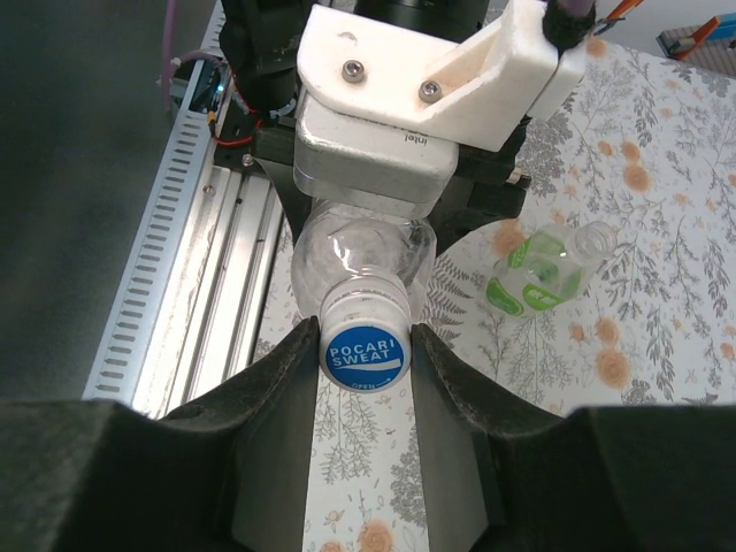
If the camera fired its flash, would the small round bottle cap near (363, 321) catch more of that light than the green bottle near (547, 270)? Yes.
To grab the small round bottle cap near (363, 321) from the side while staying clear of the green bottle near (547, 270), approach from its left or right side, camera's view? Left.
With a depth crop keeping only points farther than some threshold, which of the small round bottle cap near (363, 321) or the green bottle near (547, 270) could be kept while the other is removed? The green bottle.
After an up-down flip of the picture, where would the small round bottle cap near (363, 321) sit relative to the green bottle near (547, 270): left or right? Left.
